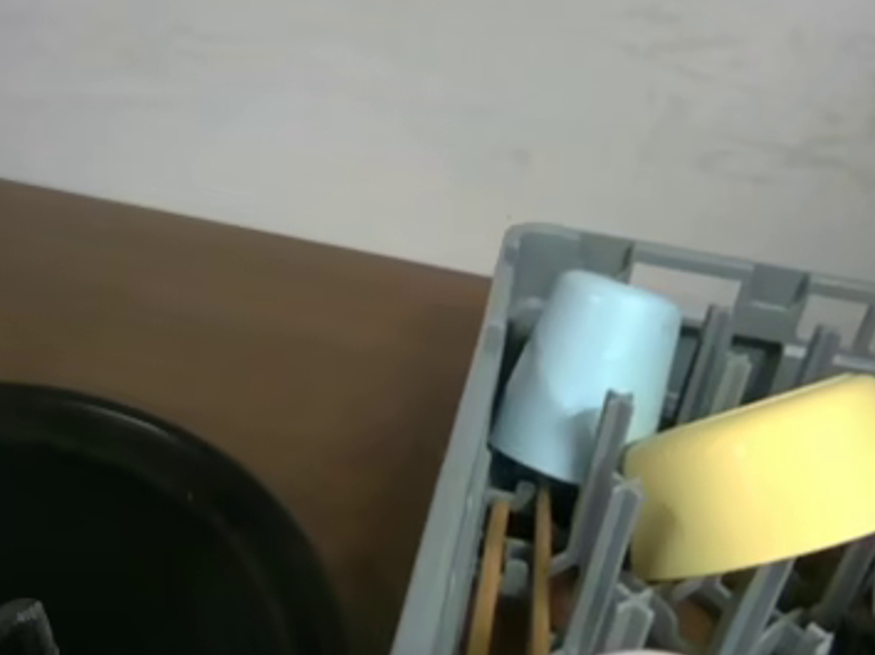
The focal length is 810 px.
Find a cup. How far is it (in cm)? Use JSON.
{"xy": [601, 344], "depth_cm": 33.4}
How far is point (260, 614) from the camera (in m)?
0.308
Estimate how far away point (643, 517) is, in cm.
28.7
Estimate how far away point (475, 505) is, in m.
0.279
